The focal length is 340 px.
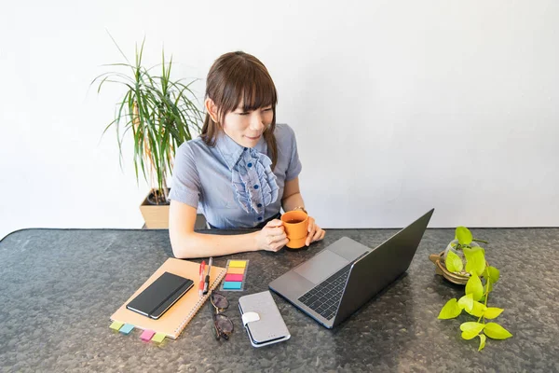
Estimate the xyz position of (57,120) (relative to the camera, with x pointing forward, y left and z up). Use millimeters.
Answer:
(1920, 1272, 376)

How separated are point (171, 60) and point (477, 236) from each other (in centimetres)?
160

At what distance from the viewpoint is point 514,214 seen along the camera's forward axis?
2.16m

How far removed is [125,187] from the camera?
2.13 meters

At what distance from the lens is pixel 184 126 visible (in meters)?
1.70

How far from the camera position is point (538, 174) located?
79.8 inches

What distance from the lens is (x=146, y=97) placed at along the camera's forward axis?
5.21 ft

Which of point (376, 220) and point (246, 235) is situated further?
point (376, 220)

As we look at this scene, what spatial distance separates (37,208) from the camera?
7.26ft

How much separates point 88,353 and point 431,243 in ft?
3.31

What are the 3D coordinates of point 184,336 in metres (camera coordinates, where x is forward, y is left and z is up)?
(0.80, 0.23, -0.36)

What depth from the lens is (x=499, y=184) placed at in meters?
2.06

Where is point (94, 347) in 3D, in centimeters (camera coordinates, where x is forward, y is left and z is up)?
(78, 43, -37)

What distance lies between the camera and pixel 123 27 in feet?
5.58

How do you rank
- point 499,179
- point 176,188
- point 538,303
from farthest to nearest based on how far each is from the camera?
point 499,179
point 176,188
point 538,303

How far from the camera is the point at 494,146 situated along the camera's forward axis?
1.94 meters

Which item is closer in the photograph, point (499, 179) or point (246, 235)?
point (246, 235)

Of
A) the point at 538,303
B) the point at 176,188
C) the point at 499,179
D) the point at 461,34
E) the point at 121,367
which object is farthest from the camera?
the point at 499,179

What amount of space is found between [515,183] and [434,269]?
1.48m

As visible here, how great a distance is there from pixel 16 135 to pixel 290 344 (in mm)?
2077

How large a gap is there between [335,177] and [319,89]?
55 cm

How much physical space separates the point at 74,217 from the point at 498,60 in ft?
8.86

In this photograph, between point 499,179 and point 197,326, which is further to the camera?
point 499,179
